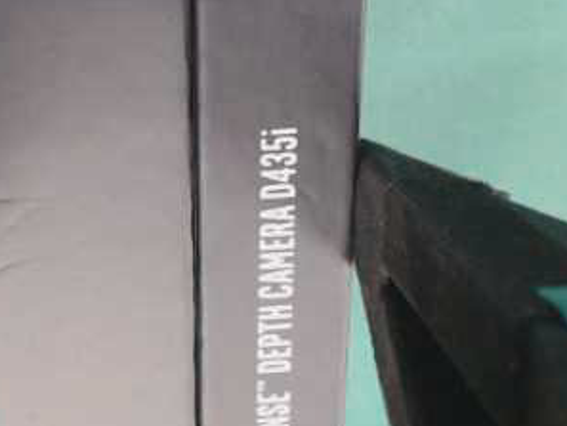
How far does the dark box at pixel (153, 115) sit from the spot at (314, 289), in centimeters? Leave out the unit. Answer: 3.4
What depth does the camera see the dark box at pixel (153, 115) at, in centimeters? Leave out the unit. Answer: 15.4
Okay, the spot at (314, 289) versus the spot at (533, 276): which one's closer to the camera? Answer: spot at (533, 276)
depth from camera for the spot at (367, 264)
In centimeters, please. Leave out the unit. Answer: 16.5
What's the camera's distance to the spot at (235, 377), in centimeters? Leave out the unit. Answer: 17.4
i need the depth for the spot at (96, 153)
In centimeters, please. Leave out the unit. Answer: 15.6
